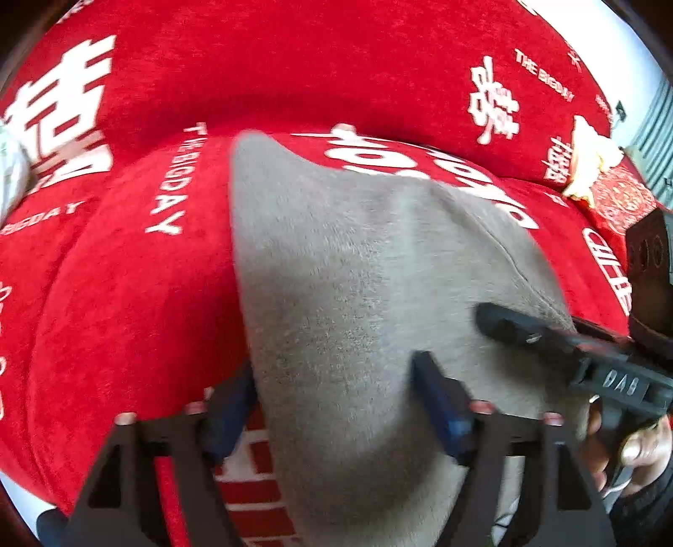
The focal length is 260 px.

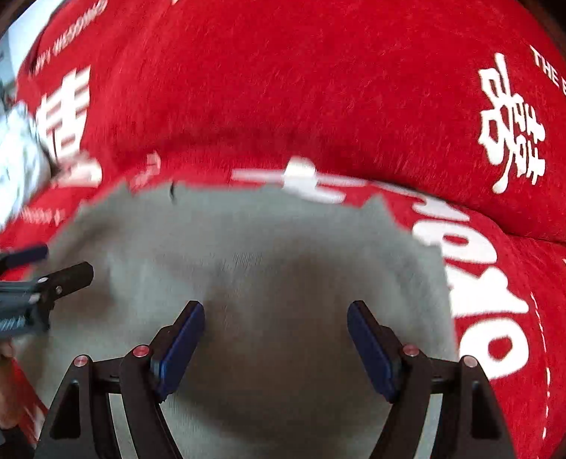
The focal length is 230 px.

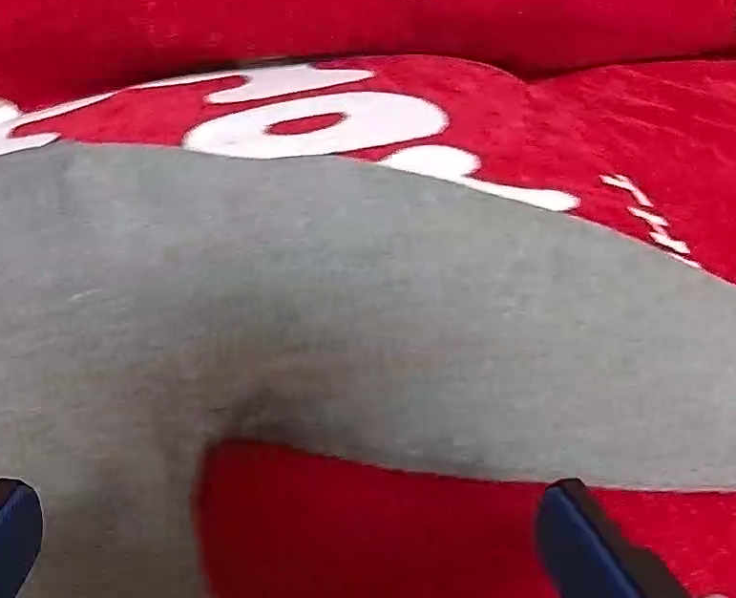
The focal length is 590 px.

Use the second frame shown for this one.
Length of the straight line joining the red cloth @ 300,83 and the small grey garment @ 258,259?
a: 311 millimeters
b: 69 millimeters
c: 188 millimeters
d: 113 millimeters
c
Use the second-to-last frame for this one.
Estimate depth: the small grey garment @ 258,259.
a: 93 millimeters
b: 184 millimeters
b
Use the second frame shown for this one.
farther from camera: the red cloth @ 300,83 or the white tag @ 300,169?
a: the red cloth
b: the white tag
b
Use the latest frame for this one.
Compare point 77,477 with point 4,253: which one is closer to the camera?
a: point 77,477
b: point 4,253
a
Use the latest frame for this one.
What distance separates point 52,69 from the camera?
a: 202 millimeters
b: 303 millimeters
b
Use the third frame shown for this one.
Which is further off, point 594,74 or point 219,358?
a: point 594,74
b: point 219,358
a
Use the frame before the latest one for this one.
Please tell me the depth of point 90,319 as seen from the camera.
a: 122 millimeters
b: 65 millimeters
a
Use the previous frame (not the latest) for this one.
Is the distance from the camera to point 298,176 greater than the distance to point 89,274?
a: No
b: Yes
b
